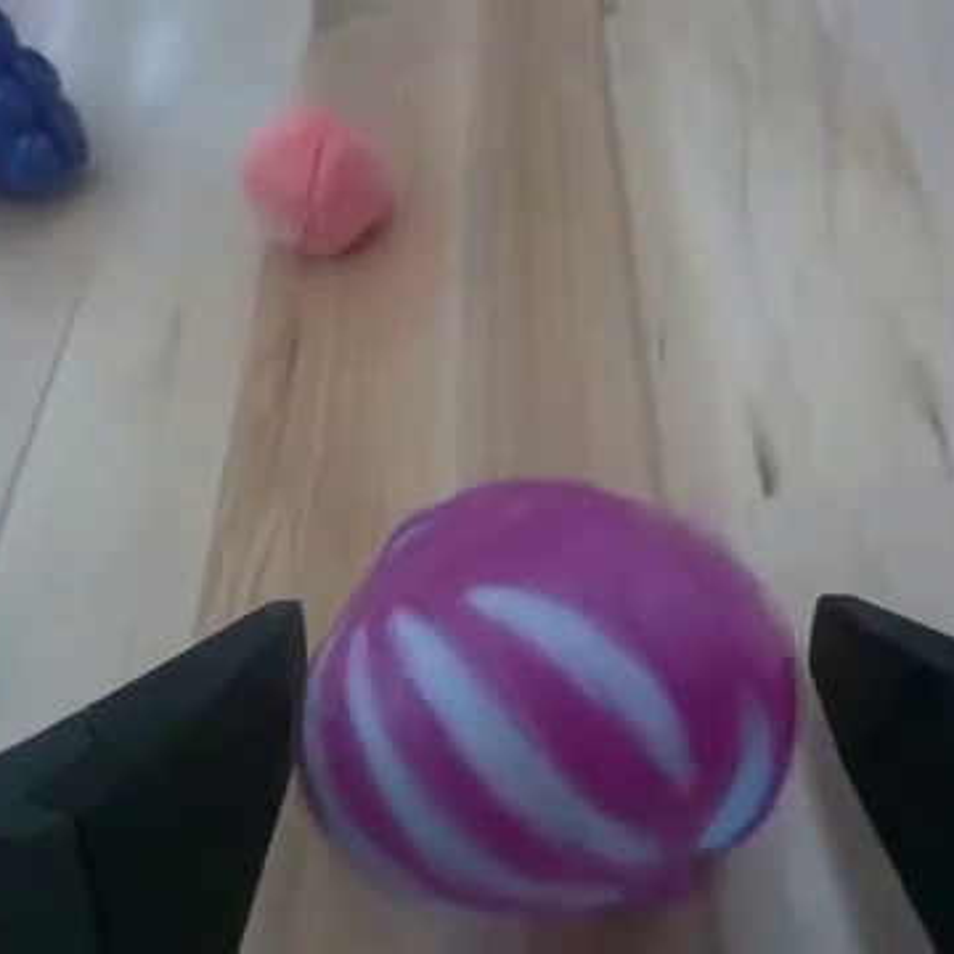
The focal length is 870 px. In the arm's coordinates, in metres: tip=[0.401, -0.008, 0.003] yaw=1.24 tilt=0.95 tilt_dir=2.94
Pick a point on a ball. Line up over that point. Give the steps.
Ball: pixel (549, 692)
Spot straight below the gripper: (563, 630)
Error right in the image: about 0.000 m
Error up in the image: about -0.016 m
Image right, in the arm's axes = (cos(yaw), sin(yaw)) = (cos(1.24), sin(1.24)) = (0.325, 0.946)
Image up, in the arm's axes = (-sin(yaw), cos(yaw)) = (-0.946, 0.325)
Move = error right * image right + error up * image up = 0.000 * (0.325, 0.946) + (-0.016) * (-0.946, 0.325) = (0.015, -0.005) m
Goal = tip + move = (0.401, -0.008) + (0.015, -0.005) = (0.416, -0.013) m
Distance to move = sqrt(0.015^2 + (-0.005)^2) = 0.016 m
Lined up already (within 0.02 m)? 0.016 < 0.02, so yes
